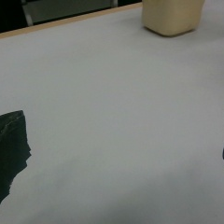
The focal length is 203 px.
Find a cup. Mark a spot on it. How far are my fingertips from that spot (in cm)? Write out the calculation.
Where the fingertips would meet: at (123, 125), depth ≈ 11.4 cm
Cup: at (172, 15), depth ≈ 31.7 cm
Ahead = object depth - fingertip depth = 31.7 - 11.4 = 20.3 cm
Right of the fingertips ≈ 9.4 cm
Down from the fingertips ≈ -16.0 cm
Total distance = √(ahead² + right² + down²) = √(20.3² + 9.4² + (-16.0)²) = 27.5 cm
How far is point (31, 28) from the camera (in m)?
0.472
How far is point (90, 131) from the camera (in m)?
0.196
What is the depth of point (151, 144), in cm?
18.0
